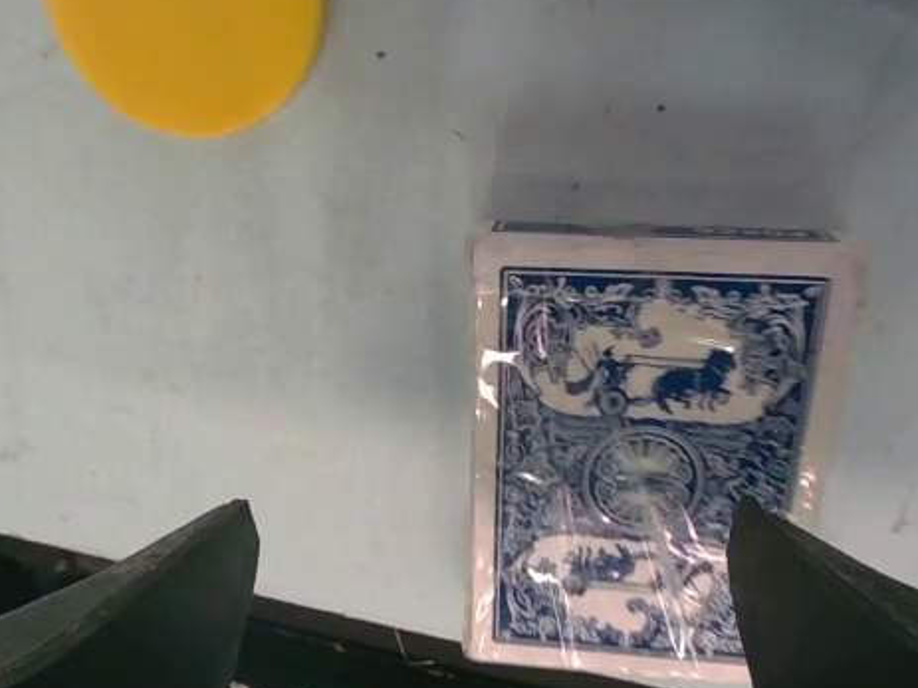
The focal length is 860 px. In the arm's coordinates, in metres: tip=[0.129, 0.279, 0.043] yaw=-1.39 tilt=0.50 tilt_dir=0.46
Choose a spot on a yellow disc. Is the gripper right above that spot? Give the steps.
Yellow disc: at (191, 28)
Where the gripper would land: (502, 487)
Gap right in the picture ≈ -0.058 m
Gap up in the picture ≈ 0.080 m
Picture right, in the arm's axes = (cos(yaw), sin(yaw)) = (cos(-1.39), sin(-1.39)) = (0.180, -0.984)
Picture up, in the arm's axes = (-sin(yaw), cos(yaw)) = (0.984, 0.180)
Move = gap right × picture right + gap up × picture up = -0.058 × (0.180, -0.984) + 0.080 × (0.984, 0.180) = (0.068, 0.071) m
Target = tip + move = (0.129, 0.279) + (0.068, 0.071) = (0.197, 0.350) m
Distance to move = √(0.068² + 0.071²) = 0.098 m
Lined up (within 0.02 m)? 0.098 ≥ 0.02, so no
